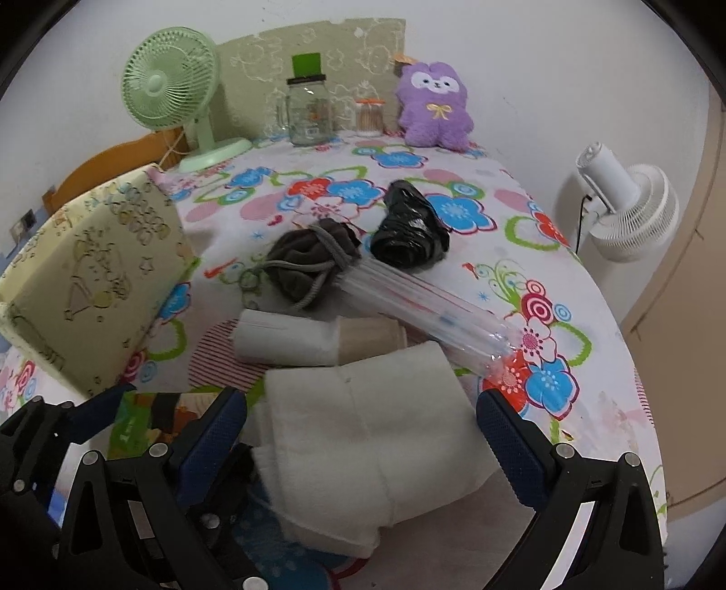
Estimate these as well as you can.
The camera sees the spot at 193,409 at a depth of 4.2 in.
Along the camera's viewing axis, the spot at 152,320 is 6.6 in out.
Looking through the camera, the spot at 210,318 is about 6.8 in away.
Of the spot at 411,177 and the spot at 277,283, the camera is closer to the spot at 277,283.
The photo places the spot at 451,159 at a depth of 15.1 in.
